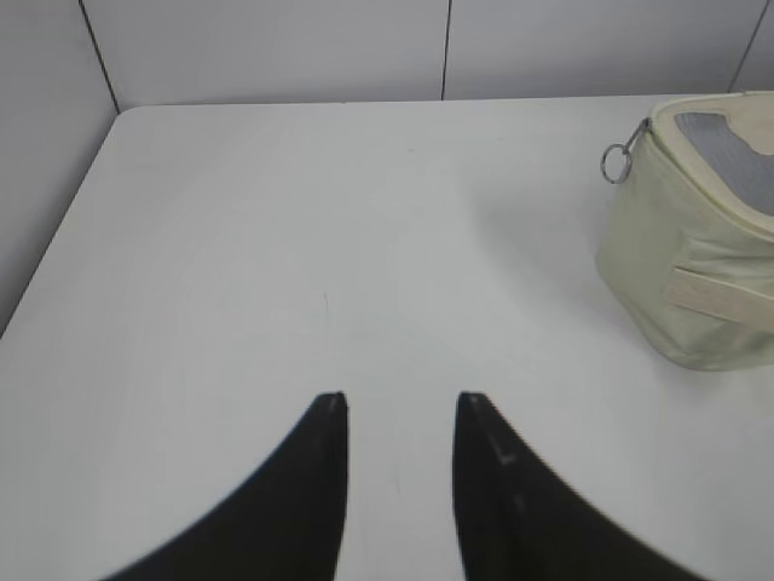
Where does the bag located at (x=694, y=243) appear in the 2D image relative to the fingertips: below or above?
In the 2D image, the bag located at (x=694, y=243) is above the fingertips.
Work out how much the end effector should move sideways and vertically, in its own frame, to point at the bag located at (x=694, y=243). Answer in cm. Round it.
Move the gripper 19cm to the right and 4cm down.
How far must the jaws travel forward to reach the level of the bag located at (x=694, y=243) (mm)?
Around 257mm forward.
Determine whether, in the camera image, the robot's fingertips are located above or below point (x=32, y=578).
The robot's fingertips appear above point (x=32, y=578) in the camera image.
